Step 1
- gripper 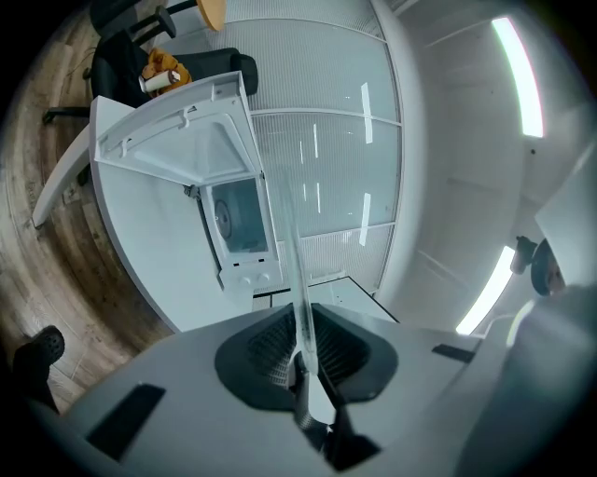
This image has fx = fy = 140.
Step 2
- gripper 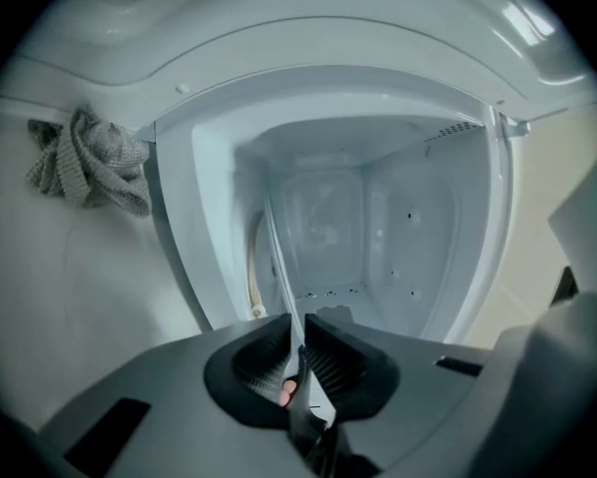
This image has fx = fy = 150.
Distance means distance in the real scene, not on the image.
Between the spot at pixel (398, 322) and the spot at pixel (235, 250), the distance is 28 cm.
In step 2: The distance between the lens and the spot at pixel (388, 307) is 25 cm.
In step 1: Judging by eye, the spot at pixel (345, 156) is 109 cm from the camera.
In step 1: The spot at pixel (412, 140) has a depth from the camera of 110 cm.
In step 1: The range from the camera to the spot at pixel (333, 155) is 107 cm.
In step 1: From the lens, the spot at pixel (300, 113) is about 88 cm away.
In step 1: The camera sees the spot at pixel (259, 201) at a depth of 47 cm.
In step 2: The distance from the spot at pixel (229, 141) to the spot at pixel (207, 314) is 12 cm.
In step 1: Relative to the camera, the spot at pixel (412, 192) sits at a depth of 137 cm.
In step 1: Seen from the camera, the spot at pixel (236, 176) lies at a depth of 40 cm.
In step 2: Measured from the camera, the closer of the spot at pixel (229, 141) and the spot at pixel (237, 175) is the spot at pixel (229, 141).
